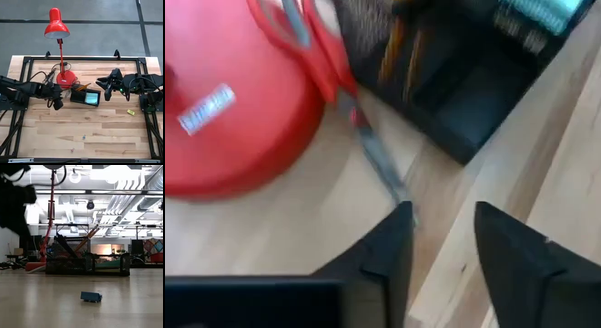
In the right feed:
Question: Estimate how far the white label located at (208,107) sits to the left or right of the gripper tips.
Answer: Left by 13.8 centimeters

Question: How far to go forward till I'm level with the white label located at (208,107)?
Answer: 7.8 centimeters

